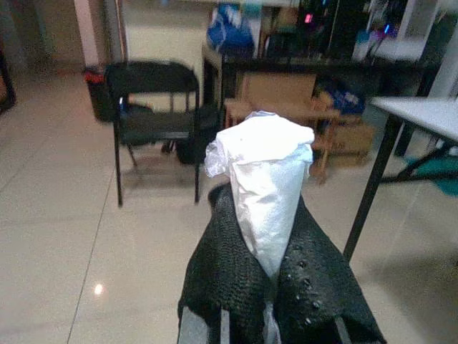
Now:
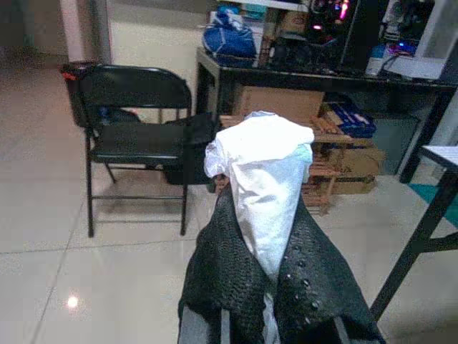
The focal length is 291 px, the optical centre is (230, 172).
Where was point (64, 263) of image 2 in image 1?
[101, 226]
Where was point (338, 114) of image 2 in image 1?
[330, 93]
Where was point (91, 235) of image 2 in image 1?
[120, 205]
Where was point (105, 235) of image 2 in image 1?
[132, 205]
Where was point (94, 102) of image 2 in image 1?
[120, 92]
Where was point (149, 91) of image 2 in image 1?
[164, 80]
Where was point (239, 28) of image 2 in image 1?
[238, 25]
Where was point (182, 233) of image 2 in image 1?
[196, 203]
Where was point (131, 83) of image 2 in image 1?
[149, 74]
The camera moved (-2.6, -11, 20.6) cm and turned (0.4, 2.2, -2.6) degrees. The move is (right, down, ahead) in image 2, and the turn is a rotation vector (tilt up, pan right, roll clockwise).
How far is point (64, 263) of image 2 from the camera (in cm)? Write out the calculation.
In image 1: (101, 226)
Lens distortion: small
With the camera's turn undone = (101, 226) rotated by (-0.4, -2.2, 2.6) degrees = (85, 223)
Parallax in y = 223 - 263 = -40 px
Pixels from centre = 223 - 172 = 51 px
Depth = (focal length * move down - pixels from centre * move ahead) / parallax = (291 * (-11) - 51 * 20.6) / (-40) = (-3201 - 1050.6) / (-40) = -4251.6 / (-40) = 106.3 cm
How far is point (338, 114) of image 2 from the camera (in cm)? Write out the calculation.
In image 1: (330, 93)
Lens distortion: small
With the camera's turn undone = (330, 93) rotated by (-0.4, -2.2, 2.6) degrees = (321, 100)
Parallax in x = 321 - 338 = -17 px
Pixels from centre = 321 - 230 = 91 px
Depth = (focal length * move right - pixels from centre * move ahead) / parallax = (291 * (-2.6) - 91 * 20.6) / (-17) = (-756.6 - 1874.6) / (-17) = -2631.2 / (-17) = 154.8 cm
